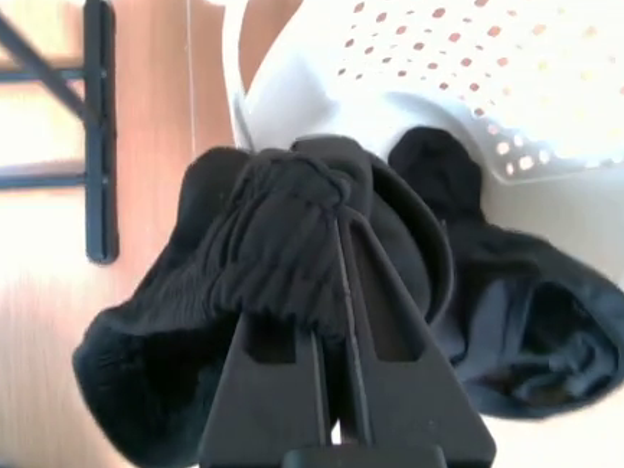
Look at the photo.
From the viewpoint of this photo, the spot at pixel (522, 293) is 36.3 cm away.
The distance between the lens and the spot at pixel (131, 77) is 70.6 cm.
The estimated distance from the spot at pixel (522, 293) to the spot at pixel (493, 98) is 35.5 cm.
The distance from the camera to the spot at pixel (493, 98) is 62.9 cm.
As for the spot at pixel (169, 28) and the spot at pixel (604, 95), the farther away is the spot at pixel (169, 28).
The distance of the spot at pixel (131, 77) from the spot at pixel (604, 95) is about 62.2 cm.
